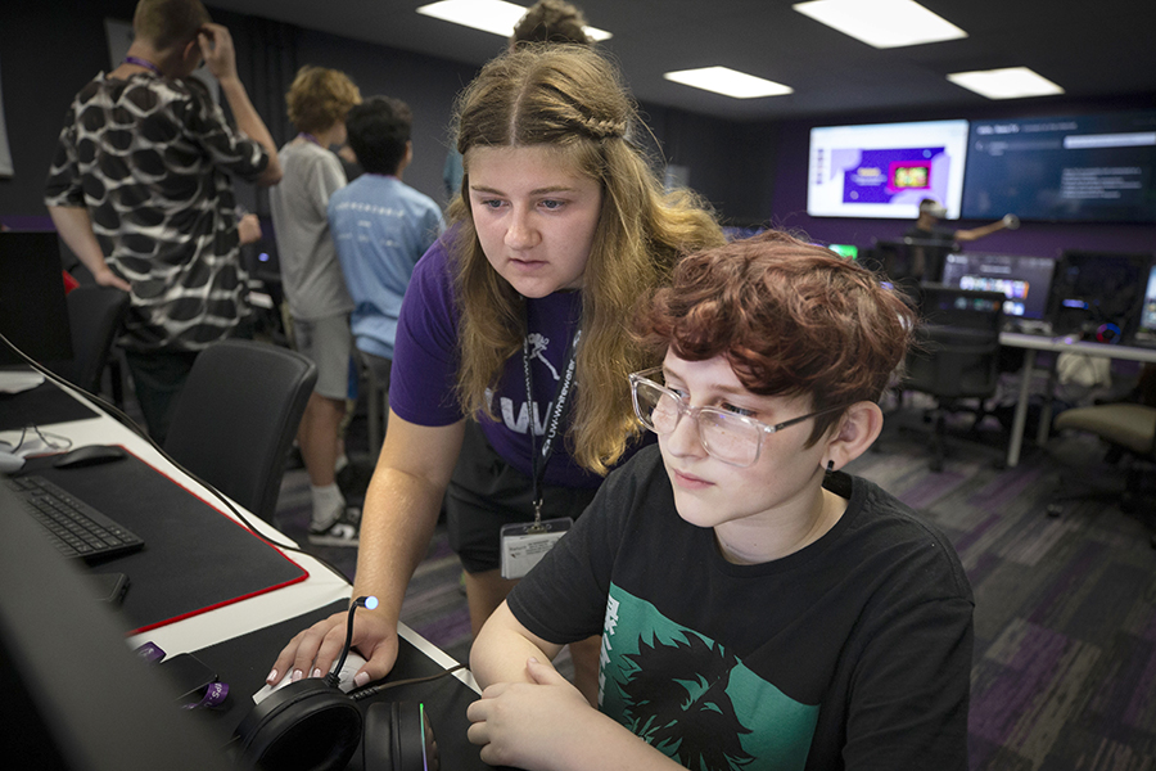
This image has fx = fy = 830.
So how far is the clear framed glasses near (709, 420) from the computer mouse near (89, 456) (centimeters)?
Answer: 91.7 cm
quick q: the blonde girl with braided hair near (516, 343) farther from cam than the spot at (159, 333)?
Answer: no
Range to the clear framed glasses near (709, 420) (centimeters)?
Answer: 67.3 cm
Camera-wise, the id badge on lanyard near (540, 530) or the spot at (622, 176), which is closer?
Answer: the spot at (622, 176)
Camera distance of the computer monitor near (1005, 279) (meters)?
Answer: 3.502 m
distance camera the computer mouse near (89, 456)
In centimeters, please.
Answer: 115.0 cm
